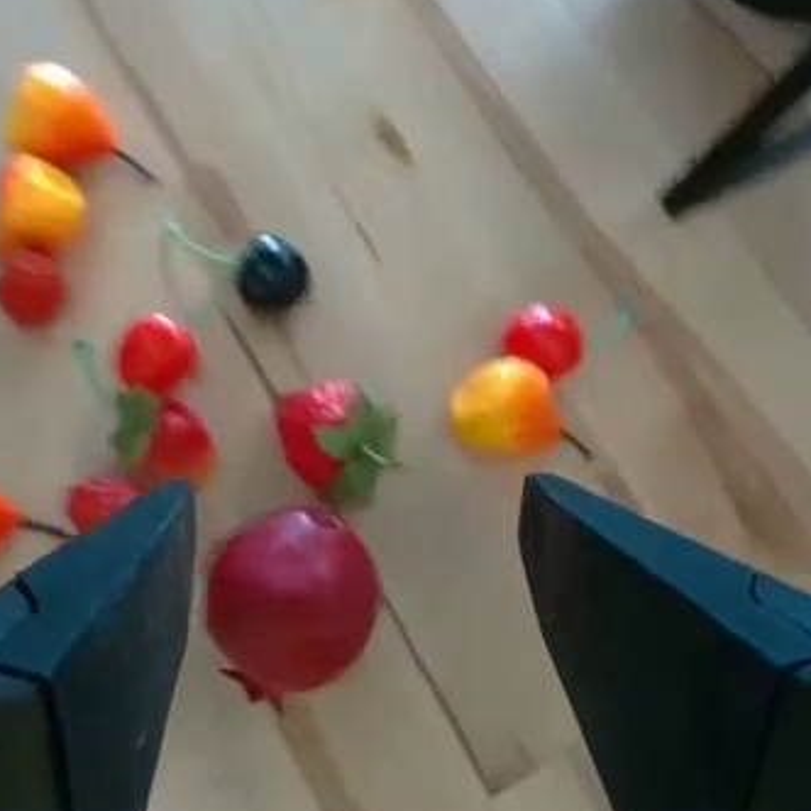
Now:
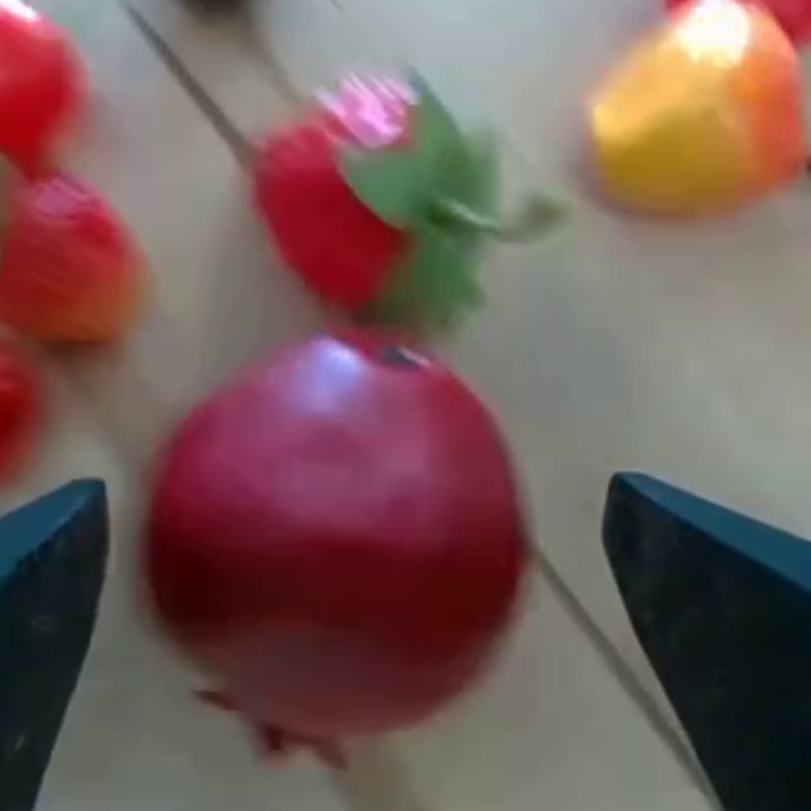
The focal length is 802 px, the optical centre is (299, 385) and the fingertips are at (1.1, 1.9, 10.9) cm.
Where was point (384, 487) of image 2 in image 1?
[315, 578]
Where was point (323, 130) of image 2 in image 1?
[309, 407]
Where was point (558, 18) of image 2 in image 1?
[446, 342]
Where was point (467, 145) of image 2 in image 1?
[375, 424]
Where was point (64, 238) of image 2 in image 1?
[180, 439]
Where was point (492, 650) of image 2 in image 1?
[357, 654]
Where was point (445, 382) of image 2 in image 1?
[347, 535]
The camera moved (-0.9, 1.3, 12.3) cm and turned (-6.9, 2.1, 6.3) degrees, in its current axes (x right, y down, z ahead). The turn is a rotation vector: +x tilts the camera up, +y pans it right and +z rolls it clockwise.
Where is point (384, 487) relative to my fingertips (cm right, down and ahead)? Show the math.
Match in image 1: (315, 578)
Lens distortion: small
Corrected for the turn = (315, 578) rotated by (6.9, -2.1, -6.3) degrees = (301, 477)
Shift in x = 301 - 384 = -83 px
Pixels from centre = 301 - 299 = 2 px
Depth = (focal length * move right - pixels from centre * move ahead) / shift = (802 * (-0.9) - 2 * 12.3) / (-83) = (-721.8 - 24.6) / (-83) = -746.4 / (-83) = 9.0 cm
Right of the camera = (x - centre x) * depth / focal length = (384 - 299) * 9.0 / 802 = 1.0 cm
Down from the camera = (y - centre y) * depth / focal length = (487 - 385) * 9.0 / 802 = 1.1 cm
Offset = (right, down, depth) - fingertips = (1.0, 1.1, 9.0) - (1.1, 1.9, 10.9) = (-0.1, -0.8, -1.9) cm
If I closed now, would that point be between the fingertips? maybe
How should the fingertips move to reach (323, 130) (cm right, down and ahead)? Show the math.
Match in image 1: (309, 407)
Lens distortion: small
Corrected for the turn = (309, 407) rotated by (6.9, -2.1, -6.3) degrees = (277, 311)
Shift in y = 311 - 130 = 181 px
Pixels from centre = 311 - 385 = -74 px
Depth = (focal length * move down - pixels from centre * move ahead) / shift = (802 * 1.3 - (-74) * 12.3) / 181 = (1042.6 - (-910.2)) / 181 = 1952.8 / 181 = 10.8 cm
Right of the camera = (x - centre x) * depth / focal length = (323 - 299) * 10.8 / 802 = 0.3 cm
Down from the camera = (y - centre y) * depth / focal length = (130 - 385) * 10.8 / 802 = -3.4 cm
Offset = (right, down, depth) - fingertips = (0.3, -3.4, 10.8) - (1.1, 1.9, 10.9) = (-0.8, -5.3, -0.1) cm
If I closed now, would that point be between the fingertips? no
